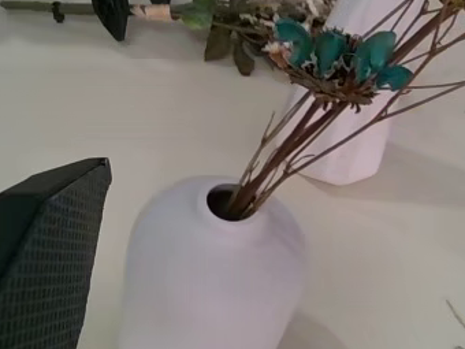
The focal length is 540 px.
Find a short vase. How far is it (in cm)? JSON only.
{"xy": [212, 311], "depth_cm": 19.7}
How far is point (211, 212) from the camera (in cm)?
20.0
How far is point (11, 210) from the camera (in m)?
0.073
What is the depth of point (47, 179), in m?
0.083
